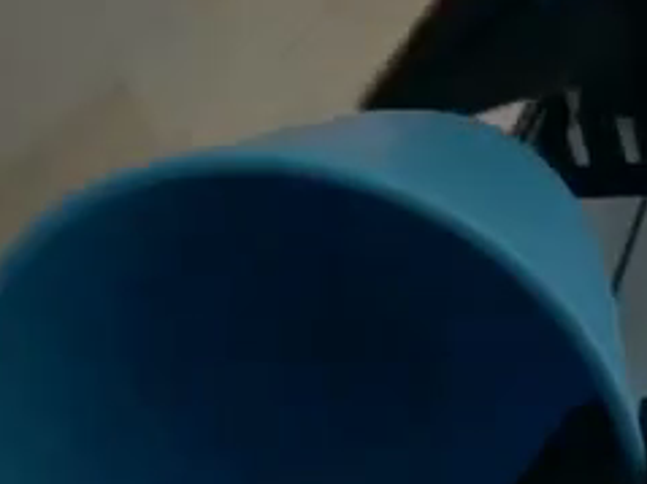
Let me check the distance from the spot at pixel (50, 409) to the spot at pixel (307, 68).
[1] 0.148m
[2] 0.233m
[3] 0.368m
[2]

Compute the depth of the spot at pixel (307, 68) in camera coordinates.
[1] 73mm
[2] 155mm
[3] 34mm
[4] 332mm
[4]

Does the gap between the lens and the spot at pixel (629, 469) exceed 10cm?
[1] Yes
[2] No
[2]

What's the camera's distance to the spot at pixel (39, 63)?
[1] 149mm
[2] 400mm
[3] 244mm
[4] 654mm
[3]

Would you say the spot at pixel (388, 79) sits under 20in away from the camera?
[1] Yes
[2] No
[1]

